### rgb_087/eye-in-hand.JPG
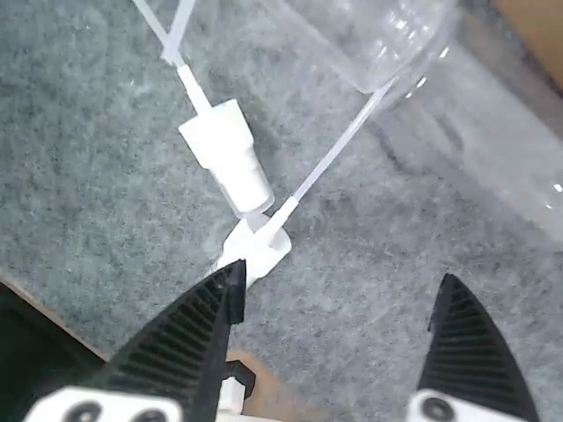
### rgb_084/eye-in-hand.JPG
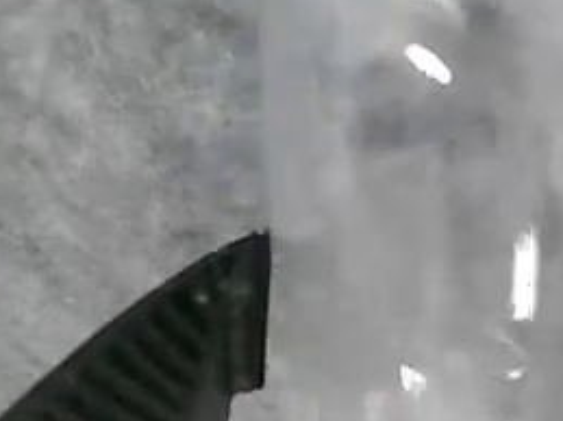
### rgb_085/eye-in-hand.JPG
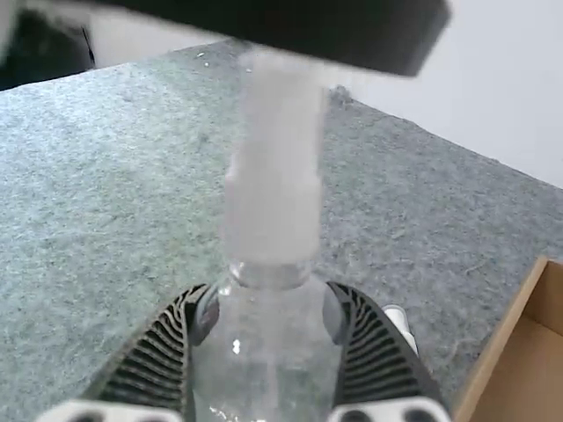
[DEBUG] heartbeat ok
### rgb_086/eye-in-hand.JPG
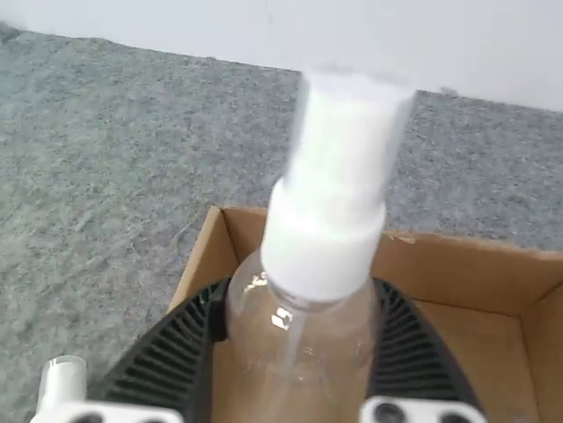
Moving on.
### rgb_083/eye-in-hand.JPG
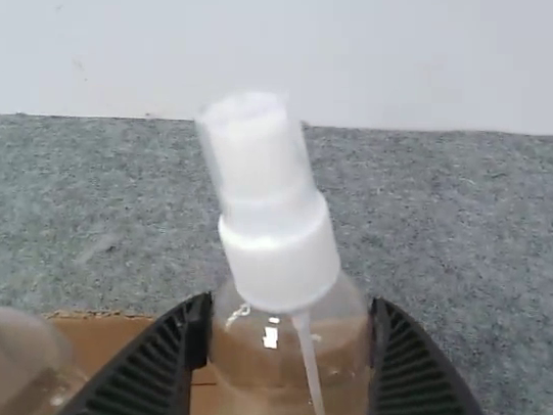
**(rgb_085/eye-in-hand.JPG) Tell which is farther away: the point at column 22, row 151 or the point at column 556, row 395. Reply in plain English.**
My answer is the point at column 22, row 151.

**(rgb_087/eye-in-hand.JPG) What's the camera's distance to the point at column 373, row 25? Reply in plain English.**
Around 15.0 cm.

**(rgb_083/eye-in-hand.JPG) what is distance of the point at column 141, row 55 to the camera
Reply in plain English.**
32.5 cm.

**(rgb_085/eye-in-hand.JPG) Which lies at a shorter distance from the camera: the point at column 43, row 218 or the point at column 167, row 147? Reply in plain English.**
The closer one is the point at column 43, row 218.

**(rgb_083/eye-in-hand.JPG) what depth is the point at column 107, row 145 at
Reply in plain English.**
Its depth is about 33.3 cm.

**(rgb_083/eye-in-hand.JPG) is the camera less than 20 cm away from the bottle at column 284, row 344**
Yes

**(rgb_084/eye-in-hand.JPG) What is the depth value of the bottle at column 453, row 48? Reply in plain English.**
The bottle at column 453, row 48 sits about 11.6 cm away.

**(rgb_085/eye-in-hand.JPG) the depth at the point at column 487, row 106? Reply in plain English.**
Depth: 40.6 cm.

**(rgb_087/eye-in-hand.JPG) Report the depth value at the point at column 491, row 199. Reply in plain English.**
It's roughly 17.3 cm from the lens.

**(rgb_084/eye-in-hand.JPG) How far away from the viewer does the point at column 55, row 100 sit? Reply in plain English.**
It's 12.7 cm away.

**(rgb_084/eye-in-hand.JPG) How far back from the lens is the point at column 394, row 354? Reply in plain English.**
Looks like 14.0 cm.

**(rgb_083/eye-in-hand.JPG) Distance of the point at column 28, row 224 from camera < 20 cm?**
No

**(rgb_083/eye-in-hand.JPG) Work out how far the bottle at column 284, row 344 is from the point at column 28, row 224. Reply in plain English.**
Somewhere around 24.1 cm.

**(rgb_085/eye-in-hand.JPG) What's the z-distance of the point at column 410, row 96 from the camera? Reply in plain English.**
It's roughly 45.9 cm from the lens.

